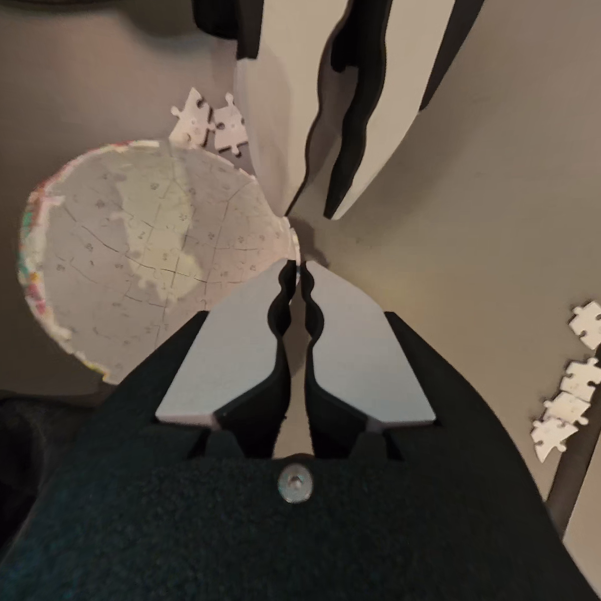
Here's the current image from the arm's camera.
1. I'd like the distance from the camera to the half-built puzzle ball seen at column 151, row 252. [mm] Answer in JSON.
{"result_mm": 161}
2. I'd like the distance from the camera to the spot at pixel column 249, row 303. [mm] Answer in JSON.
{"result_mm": 97}
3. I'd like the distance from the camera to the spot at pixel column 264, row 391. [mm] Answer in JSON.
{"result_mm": 70}
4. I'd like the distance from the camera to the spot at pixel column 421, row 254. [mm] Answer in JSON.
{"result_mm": 219}
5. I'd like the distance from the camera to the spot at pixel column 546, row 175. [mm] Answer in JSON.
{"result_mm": 201}
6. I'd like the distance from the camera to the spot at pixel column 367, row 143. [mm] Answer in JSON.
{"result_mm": 111}
